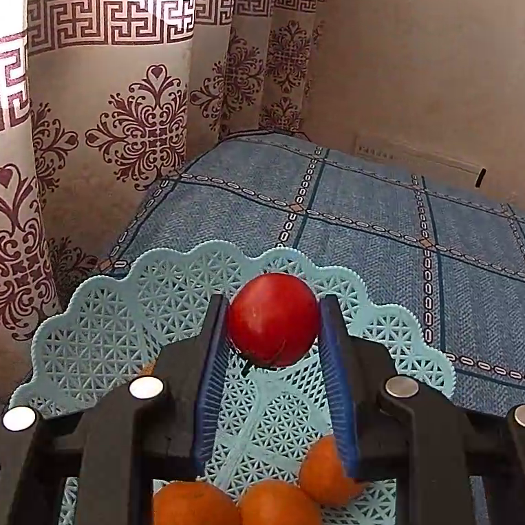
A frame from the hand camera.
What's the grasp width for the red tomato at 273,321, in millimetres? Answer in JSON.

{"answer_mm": 27}

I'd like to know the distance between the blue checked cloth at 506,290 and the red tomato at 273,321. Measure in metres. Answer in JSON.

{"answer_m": 0.326}

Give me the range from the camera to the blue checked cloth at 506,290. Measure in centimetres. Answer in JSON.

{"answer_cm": 34.5}

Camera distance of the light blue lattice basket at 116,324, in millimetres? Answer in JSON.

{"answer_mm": 222}

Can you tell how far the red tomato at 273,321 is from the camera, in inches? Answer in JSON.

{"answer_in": 4.3}

